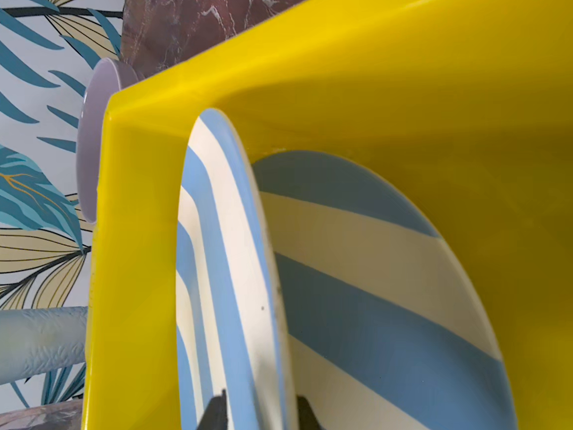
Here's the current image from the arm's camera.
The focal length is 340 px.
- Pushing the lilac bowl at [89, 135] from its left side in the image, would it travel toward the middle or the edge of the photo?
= the middle
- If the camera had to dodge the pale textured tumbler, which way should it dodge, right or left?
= right
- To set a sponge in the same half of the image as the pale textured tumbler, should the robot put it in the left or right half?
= left
